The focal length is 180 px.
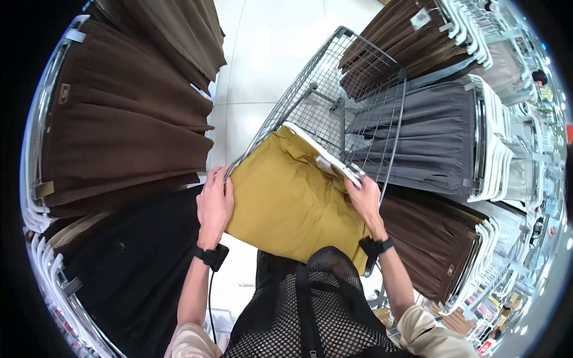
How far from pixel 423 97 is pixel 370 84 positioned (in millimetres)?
410

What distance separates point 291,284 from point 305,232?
0.126 m

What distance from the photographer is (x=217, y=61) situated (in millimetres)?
711

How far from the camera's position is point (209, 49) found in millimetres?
558

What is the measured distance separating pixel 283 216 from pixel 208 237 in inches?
6.89

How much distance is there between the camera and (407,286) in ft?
1.093

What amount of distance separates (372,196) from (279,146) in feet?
1.059

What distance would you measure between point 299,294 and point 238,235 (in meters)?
0.185

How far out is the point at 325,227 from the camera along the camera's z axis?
0.440 meters

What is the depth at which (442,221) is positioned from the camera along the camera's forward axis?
1.633 feet

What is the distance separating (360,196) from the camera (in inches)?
17.11

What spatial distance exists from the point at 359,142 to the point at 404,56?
48.5 centimetres

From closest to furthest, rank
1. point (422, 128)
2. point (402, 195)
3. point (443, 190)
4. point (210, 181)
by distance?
point (210, 181) → point (443, 190) → point (422, 128) → point (402, 195)

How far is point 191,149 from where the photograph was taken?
540 millimetres

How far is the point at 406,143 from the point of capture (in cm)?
59.7

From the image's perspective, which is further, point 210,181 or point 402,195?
point 402,195

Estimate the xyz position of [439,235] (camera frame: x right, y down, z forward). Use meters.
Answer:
(0.491, 0.174, 0.492)

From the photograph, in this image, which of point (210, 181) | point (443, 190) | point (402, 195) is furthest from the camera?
point (402, 195)

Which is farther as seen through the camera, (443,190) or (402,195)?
(402,195)

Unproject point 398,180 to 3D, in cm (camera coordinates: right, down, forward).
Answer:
(36.8, -2.3, 62.1)

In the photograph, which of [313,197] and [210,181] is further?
[313,197]

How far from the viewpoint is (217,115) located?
1156 millimetres

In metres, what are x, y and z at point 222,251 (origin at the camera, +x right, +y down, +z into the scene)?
(-0.177, 0.151, 0.377)
